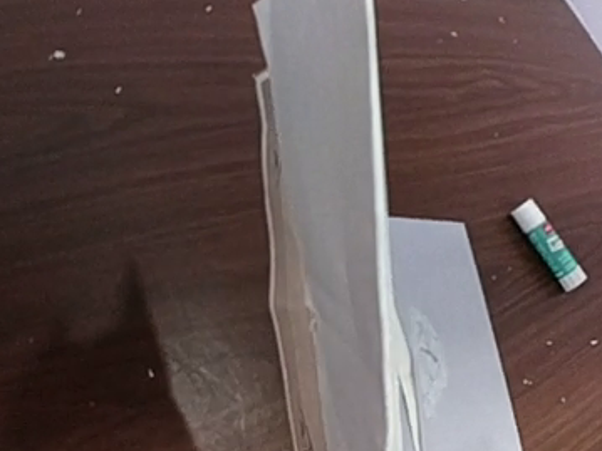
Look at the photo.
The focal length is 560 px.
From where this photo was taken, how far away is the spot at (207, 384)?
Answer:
About 320mm
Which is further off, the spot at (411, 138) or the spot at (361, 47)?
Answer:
The spot at (411, 138)
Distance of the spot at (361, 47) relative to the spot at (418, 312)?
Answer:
About 331mm
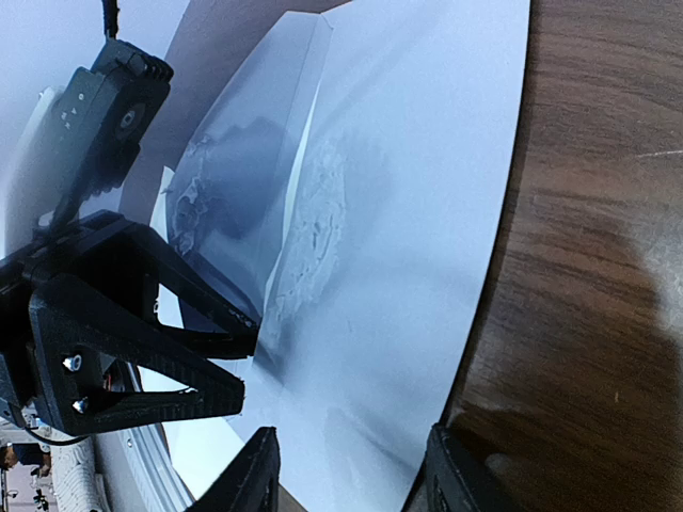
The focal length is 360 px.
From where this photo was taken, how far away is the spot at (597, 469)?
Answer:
About 61mm
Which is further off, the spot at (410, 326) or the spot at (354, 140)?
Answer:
The spot at (354, 140)
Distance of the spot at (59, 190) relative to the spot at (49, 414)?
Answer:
About 82mm
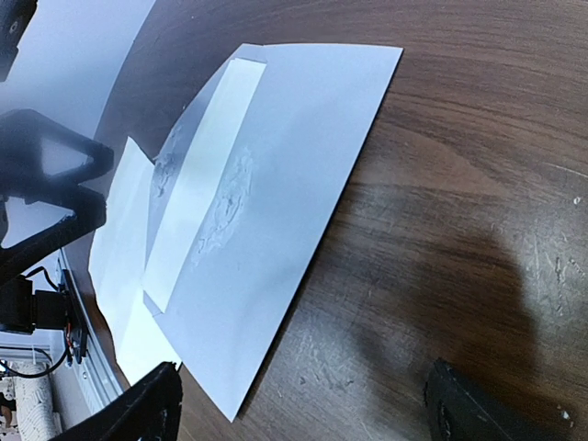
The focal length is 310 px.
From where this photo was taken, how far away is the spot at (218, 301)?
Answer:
About 175mm
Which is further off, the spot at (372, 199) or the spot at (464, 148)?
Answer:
The spot at (372, 199)
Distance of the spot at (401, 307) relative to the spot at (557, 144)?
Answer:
About 86mm
